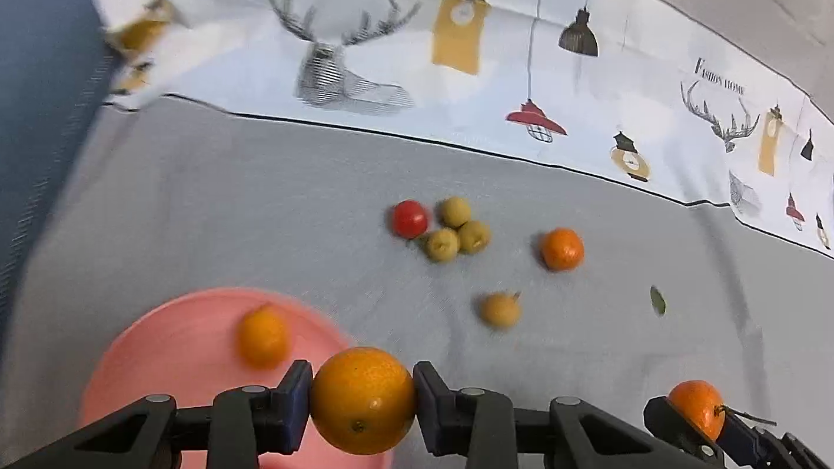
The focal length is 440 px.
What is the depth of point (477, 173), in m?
0.410
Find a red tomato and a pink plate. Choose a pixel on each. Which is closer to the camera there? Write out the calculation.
Red tomato: pixel (411, 218), depth ≈ 35.4 cm
Pink plate: pixel (178, 351), depth ≈ 27.6 cm
Comparison: 27.6 < 35.4
Closer to the camera: pink plate
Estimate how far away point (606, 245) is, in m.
0.393
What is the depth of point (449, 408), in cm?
10.4
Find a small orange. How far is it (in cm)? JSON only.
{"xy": [362, 401], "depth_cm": 11.9}
